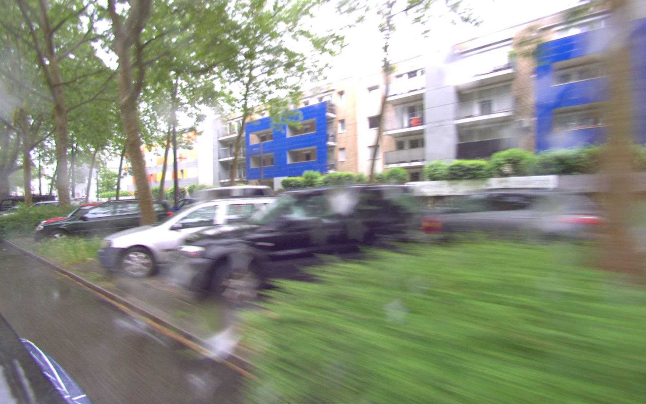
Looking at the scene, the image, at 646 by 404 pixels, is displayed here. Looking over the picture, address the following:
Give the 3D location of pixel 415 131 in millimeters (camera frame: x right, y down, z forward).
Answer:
(8242, -5708, 28528)

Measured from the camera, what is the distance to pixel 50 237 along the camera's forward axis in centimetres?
858

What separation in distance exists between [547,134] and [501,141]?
2555mm

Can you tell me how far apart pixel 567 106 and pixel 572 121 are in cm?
200

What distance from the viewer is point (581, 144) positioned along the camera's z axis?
17690 mm

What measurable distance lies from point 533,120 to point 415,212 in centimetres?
2232

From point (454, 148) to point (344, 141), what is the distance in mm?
11577

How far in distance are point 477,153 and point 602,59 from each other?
1858 centimetres

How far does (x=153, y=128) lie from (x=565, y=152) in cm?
3654

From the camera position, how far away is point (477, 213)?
7293 millimetres

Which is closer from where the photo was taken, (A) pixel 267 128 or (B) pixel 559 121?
(B) pixel 559 121

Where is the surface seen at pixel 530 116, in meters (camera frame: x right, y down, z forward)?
(14.43, -5.55, 22.75)

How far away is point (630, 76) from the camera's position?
3.15m

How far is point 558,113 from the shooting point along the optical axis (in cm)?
2194

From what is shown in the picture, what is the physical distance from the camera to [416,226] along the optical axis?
18.4ft

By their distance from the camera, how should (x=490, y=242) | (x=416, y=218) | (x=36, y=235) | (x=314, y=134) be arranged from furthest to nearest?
1. (x=314, y=134)
2. (x=36, y=235)
3. (x=490, y=242)
4. (x=416, y=218)

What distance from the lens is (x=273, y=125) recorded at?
40.1 m

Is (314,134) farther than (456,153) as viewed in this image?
Yes

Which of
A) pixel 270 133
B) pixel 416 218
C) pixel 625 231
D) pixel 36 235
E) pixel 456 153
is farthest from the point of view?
pixel 270 133

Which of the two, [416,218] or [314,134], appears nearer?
[416,218]

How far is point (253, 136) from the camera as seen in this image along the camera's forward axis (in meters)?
42.6

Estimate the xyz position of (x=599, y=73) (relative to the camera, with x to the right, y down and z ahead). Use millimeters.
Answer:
(2884, -1272, 3445)

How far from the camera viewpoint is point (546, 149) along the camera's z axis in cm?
1859
